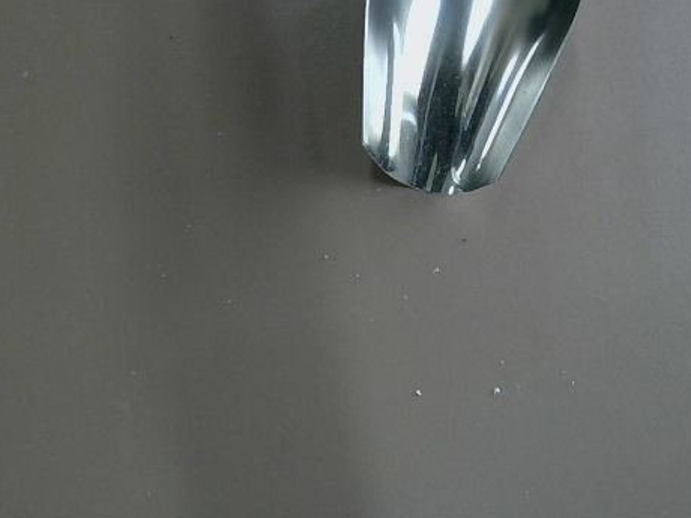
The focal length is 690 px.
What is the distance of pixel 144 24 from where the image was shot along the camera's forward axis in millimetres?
362

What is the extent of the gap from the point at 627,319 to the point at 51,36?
1.073 ft

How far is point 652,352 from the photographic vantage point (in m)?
0.338

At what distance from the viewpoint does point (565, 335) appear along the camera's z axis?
13.48 inches

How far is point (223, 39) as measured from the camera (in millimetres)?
357

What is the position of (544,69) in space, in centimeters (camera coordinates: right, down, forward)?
(9.3, -8.8, 31.5)

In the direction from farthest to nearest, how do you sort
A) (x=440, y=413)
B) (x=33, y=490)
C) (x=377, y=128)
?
(x=33, y=490), (x=440, y=413), (x=377, y=128)

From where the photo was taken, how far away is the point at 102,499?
14.51 inches

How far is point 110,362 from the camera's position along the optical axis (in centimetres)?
36.7

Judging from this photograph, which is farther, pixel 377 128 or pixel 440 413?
pixel 440 413

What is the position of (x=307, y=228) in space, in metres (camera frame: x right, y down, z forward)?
(-0.019, -0.015, 0.355)

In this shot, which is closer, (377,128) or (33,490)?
(377,128)

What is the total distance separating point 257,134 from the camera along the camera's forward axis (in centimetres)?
35.7

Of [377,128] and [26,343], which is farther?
[26,343]

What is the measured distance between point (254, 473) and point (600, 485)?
17.4 cm

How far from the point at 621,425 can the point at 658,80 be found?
0.174m

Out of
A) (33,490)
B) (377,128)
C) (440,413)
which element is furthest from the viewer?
(33,490)

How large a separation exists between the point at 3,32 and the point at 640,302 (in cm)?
35.4

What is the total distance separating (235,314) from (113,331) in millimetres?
63

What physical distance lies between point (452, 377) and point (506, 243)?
73 mm

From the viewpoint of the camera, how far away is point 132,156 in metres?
0.364

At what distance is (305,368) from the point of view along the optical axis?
357 millimetres

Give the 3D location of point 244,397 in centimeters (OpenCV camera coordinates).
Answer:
(-5.1, 7.0, 36.0)
